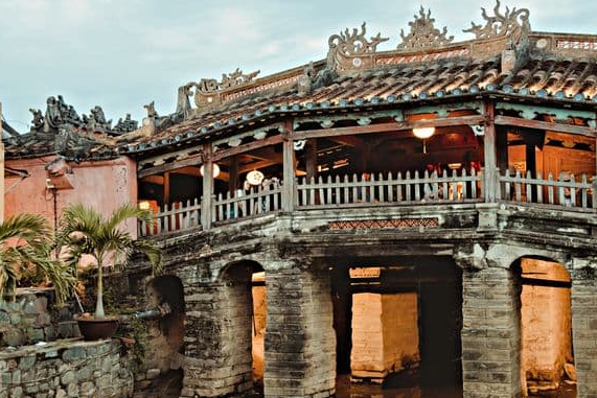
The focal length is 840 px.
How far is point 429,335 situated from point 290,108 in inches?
324

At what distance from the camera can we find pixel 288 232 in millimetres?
15926

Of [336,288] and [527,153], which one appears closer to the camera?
[527,153]

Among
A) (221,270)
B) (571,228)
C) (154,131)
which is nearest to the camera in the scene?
(571,228)

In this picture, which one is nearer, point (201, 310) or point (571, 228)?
point (571, 228)

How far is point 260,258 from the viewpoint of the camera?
1623cm

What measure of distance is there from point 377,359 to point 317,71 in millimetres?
6829

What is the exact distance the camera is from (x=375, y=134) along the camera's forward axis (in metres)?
18.2

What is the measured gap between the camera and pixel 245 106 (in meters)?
20.2

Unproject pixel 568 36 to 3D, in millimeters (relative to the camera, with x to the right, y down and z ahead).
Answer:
(5571, -3368, 17276)

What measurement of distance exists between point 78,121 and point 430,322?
10.5 metres

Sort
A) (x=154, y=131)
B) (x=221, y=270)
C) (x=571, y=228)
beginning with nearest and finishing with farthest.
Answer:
(x=571, y=228)
(x=221, y=270)
(x=154, y=131)

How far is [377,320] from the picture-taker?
63.1ft

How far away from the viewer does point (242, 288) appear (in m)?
17.4

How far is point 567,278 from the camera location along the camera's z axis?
19183 mm

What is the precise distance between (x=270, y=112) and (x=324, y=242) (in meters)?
2.64

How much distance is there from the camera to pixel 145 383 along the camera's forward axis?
1757 centimetres

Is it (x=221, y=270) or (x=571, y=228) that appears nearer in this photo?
(x=571, y=228)

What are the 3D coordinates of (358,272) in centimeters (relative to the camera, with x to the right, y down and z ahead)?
(141, 173, 1971)

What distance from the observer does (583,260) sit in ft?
45.5

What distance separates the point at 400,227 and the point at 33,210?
9294 millimetres

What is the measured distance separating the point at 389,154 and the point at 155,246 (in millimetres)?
5747

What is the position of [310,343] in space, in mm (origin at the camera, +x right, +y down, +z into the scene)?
(217, 2728, 15792)
